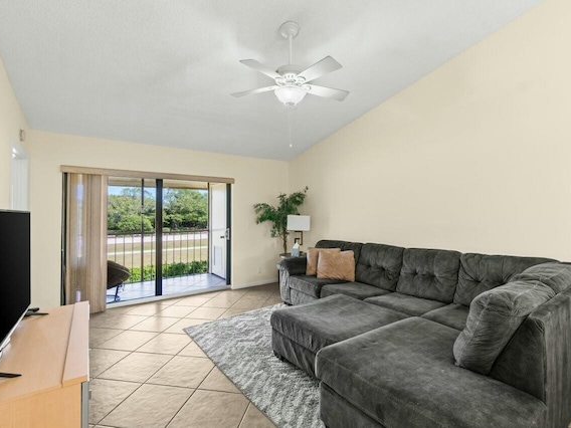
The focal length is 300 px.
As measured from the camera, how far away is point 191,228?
5.10 metres

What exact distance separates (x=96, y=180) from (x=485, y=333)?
445 cm

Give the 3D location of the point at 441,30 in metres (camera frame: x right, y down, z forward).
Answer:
(1.46, -1.72, 2.76)

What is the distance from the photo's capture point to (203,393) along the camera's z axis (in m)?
2.22

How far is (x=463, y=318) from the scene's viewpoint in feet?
7.77

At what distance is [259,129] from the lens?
429 cm

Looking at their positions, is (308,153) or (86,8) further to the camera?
(308,153)

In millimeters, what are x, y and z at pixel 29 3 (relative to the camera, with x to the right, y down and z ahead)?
(-1684, -1387, 1982)

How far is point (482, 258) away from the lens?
111 inches

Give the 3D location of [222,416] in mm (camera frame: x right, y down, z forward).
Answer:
(-413, 1333, 1965)

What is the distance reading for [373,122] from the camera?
4.12 metres

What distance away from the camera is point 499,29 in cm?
284

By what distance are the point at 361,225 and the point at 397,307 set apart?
174 cm

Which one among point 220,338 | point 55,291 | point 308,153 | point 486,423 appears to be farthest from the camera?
point 308,153

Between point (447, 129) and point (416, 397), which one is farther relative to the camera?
point (447, 129)

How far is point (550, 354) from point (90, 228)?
4624 mm

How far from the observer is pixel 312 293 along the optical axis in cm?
361

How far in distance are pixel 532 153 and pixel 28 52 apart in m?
4.34

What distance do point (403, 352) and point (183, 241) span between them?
4.32 meters

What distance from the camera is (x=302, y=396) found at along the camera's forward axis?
2.15 m

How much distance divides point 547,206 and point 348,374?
2.37 metres

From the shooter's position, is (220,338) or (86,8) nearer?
(86,8)

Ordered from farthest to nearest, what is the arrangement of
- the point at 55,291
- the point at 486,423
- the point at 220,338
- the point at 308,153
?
the point at 308,153
the point at 55,291
the point at 220,338
the point at 486,423
